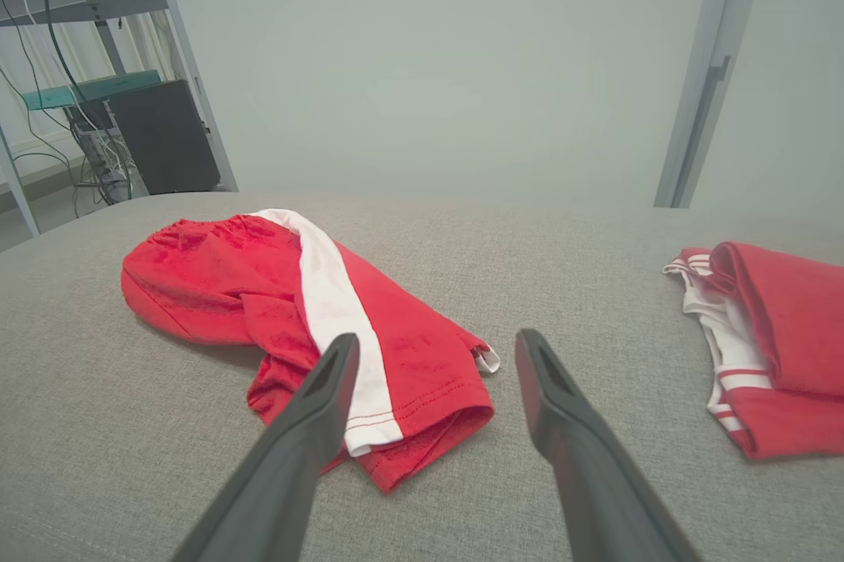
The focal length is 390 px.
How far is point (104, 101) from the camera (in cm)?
130.2
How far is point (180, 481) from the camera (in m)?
0.218
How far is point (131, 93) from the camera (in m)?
1.398
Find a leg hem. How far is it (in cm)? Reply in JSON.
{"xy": [432, 434], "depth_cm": 20.3}
